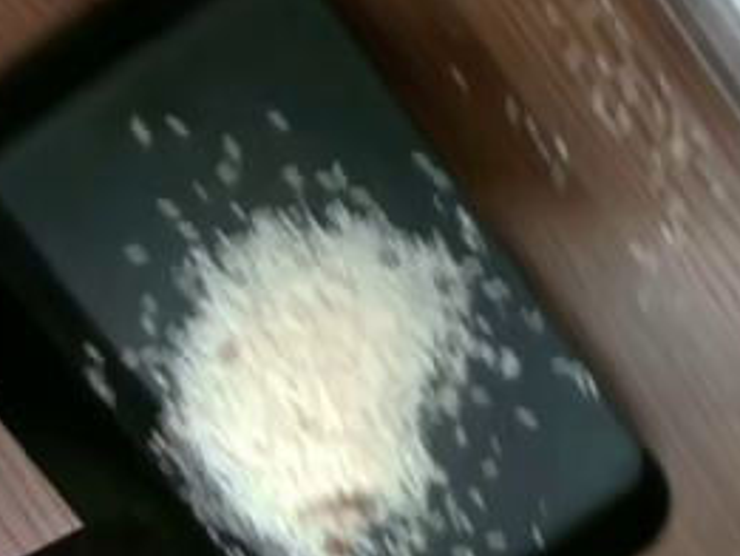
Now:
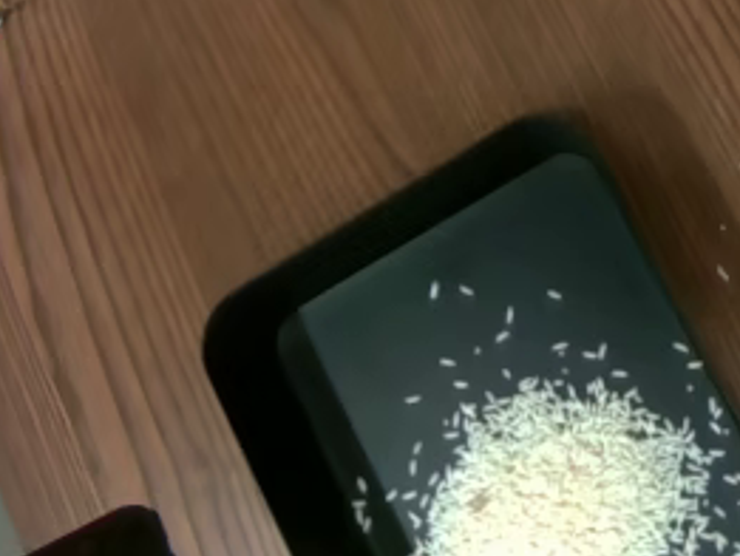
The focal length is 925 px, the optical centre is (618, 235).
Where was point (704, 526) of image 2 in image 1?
[470, 342]
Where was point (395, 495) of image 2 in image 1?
[131, 355]
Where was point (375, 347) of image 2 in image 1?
[81, 201]
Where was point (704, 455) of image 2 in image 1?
[462, 271]
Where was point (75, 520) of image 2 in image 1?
out of view
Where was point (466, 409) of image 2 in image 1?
[197, 254]
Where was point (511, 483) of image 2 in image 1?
[261, 327]
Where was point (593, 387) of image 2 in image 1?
[335, 214]
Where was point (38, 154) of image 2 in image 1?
out of view
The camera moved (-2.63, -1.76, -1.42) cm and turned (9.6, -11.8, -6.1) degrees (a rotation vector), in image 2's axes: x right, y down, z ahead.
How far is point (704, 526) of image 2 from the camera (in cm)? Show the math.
Same point in image 1: (470, 342)
Lens distortion: small
With the camera's turn undone = (470, 342) rotated by (-9.6, 11.8, 6.1) degrees = (641, 495)
Disparity in x = 641 - 704 = -63 px
Pixels from centre = 641 - 618 = 23 px
Depth = (focal length * move right - pixels from centre * move ahead) / disparity = (925 * (-2.63) - 23 * (-1.42)) / (-63) = (-2432.75 - (-32.66)) / (-63) = -2400.09 / (-63) = 38.1 cm
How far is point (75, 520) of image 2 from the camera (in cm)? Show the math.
Same point in image 1: out of view, so can't triangulate
Depth by eye ≈ 43.6 cm
